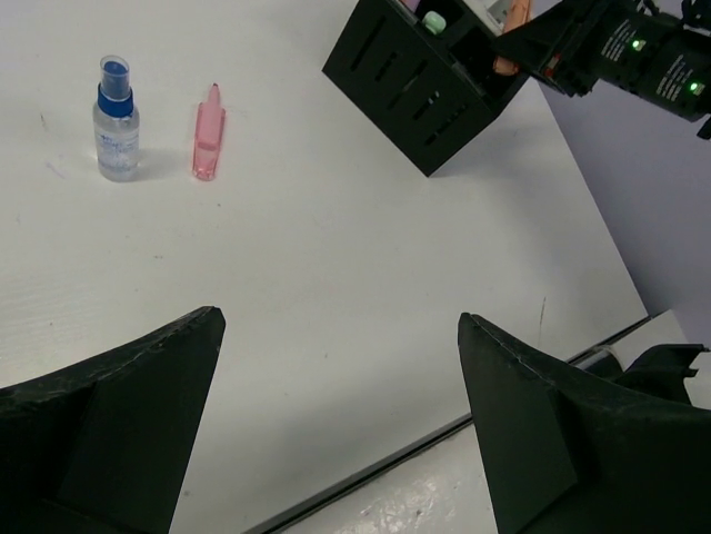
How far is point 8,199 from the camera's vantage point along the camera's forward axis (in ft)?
1.131

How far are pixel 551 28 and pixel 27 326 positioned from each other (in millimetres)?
499

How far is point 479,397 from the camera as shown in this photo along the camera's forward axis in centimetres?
12.4

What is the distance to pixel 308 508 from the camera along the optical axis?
0.372 m

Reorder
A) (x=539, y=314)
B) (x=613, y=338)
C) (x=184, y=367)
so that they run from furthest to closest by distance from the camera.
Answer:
(x=613, y=338), (x=539, y=314), (x=184, y=367)

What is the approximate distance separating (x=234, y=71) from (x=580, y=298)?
0.542m

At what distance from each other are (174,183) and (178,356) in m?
0.336

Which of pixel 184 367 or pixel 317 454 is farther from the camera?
pixel 317 454

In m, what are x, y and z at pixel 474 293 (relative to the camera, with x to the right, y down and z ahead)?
(0.146, 0.027, 0.533)

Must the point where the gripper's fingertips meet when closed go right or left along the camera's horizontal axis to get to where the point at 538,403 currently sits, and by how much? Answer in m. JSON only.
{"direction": "right", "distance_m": 0.041}

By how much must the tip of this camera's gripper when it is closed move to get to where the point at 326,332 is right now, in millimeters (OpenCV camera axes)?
(-23, 43, 281)

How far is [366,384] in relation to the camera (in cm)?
43.2

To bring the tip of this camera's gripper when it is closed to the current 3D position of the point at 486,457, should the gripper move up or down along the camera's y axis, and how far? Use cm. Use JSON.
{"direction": "down", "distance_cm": 3.4}

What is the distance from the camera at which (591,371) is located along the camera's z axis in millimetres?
568

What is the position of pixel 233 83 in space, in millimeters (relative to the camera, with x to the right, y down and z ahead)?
(-133, -204, 474)

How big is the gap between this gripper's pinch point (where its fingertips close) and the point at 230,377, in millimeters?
261

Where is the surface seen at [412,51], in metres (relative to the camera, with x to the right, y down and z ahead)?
(0.060, -0.228, 0.452)

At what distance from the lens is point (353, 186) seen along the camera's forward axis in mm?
502

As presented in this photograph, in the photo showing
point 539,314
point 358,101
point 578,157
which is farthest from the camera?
point 578,157

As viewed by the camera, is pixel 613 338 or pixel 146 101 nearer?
pixel 146 101

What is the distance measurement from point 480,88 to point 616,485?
45.6 cm

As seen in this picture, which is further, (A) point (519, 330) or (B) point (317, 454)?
(A) point (519, 330)

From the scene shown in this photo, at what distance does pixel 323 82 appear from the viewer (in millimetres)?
533

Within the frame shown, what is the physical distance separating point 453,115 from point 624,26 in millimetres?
171

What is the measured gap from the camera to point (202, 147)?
0.426 m

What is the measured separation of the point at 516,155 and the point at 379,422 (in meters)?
0.454

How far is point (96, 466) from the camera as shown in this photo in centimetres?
8.0
